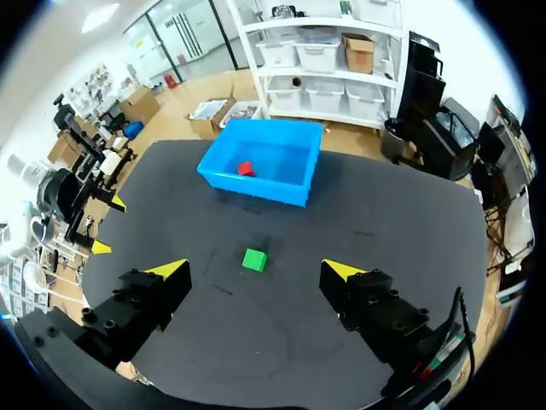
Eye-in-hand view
[INFO] measured depth of the red cube @ (246, 169) (mm): 368
[INFO] sensor-to-spot at (339, 90) distance (mm): 1140
[INFO] camera-to-spot at (223, 178) distance (mm): 336
[INFO] depth to the spot at (308, 76) (mm): 1169
[INFO] measured depth of the spot at (386, 116) (mm): 1097
[INFO] estimated 3D distance, the spot at (386, 116) to the spot at (407, 172) (mm): 1204
[INFO] the red cube @ (246, 169) to the spot at (175, 104) straight line (mm): 2967
[INFO] the spot at (407, 172) range from camera (mm): 307
